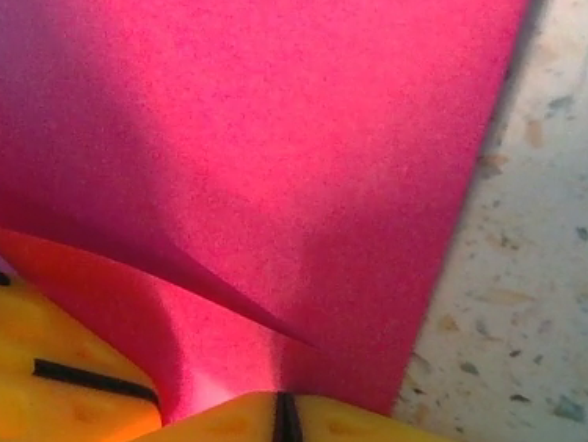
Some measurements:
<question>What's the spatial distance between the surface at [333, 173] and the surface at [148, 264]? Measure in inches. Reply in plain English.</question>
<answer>Straight-line distance, the surface at [333, 173] to the surface at [148, 264]: 1.6 inches.</answer>
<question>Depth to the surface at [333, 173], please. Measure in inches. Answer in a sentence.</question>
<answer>Judging by eye, the surface at [333, 173] is 2.9 inches from the camera.</answer>
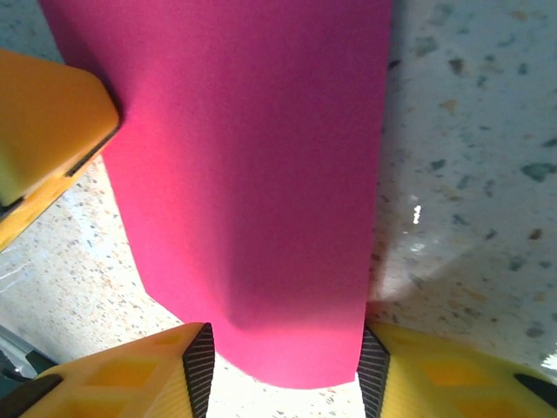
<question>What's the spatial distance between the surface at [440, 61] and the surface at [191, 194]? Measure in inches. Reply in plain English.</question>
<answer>Straight-line distance, the surface at [440, 61] to the surface at [191, 194]: 2.7 inches.</answer>
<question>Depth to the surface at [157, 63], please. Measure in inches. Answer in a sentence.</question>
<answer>Judging by eye, the surface at [157, 63] is 3.2 inches from the camera.</answer>
